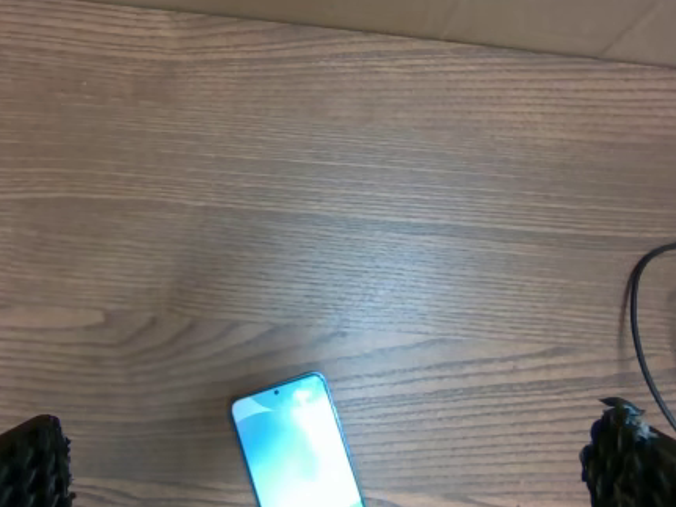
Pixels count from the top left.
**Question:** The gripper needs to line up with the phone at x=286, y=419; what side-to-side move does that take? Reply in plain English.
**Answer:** Close to 21 millimeters to the left.

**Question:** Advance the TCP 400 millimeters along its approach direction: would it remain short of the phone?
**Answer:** No

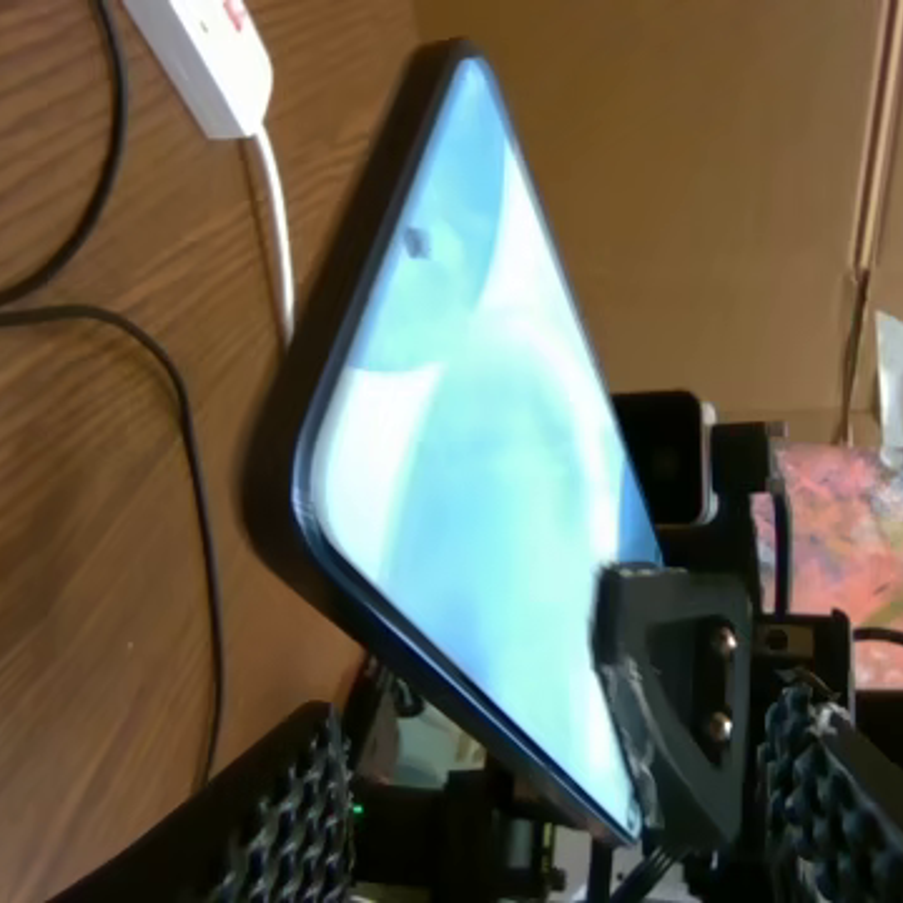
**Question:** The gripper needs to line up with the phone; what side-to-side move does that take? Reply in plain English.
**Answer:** Close to 9 millimeters to the left.

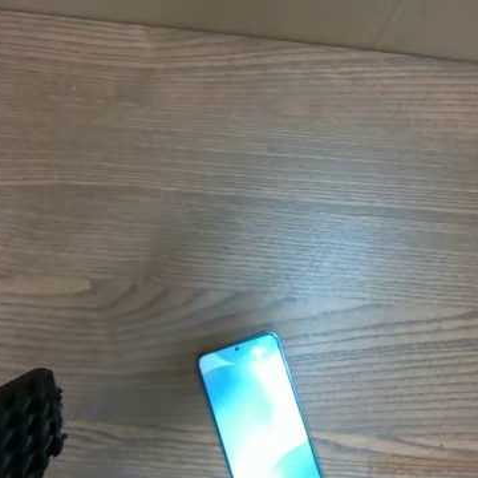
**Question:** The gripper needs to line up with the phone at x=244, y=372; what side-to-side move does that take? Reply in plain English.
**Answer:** Close to 21 millimeters to the left.

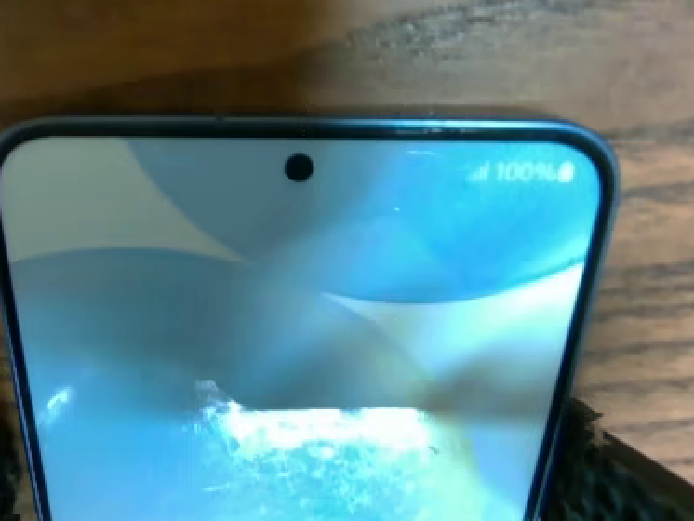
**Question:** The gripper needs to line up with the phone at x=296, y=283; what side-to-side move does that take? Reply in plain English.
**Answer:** Close to 6 millimeters to the right.

